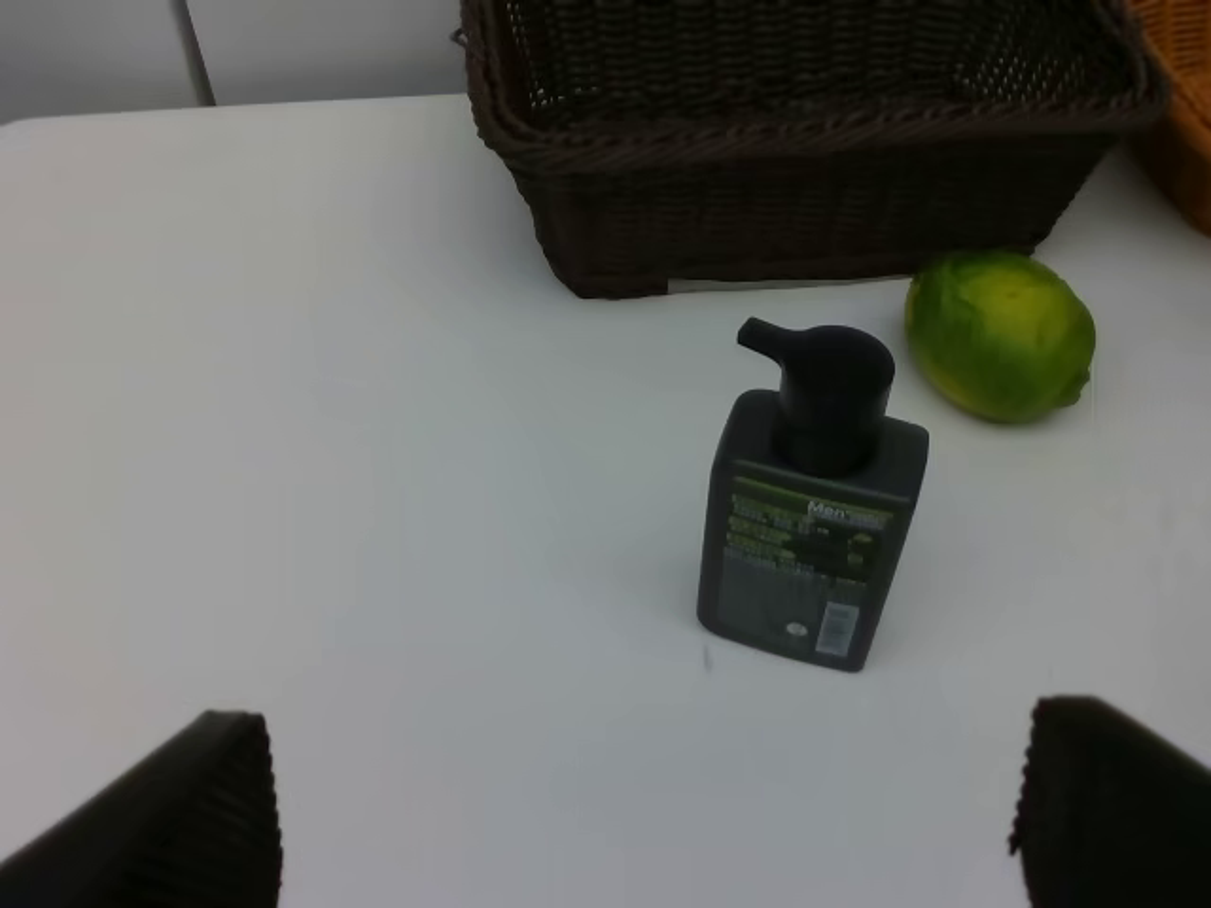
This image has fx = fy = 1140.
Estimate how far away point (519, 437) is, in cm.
48.3
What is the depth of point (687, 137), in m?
0.458
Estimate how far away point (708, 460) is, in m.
0.478
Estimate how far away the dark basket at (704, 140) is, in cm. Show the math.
Actual size ≈ 25.9 cm
Edges: (492, 148), (1107, 148)
Size in the image = 1107 - 492 = 615 px
Distance from the camera = focal length * actual size / size in the image = 1140 * 25.9 / 615 = 48.0 cm
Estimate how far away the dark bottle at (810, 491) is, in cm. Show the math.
Actual size ≈ 6.1 cm
Edges: (711, 472), (912, 512)
Size in the image = sqrt((912 - 711)^2 + (512 - 472)^2) = 205 px
Distance from the camera = focal length * actual size / size in the image = 1140 * 6.1 / 205 = 33.9 cm
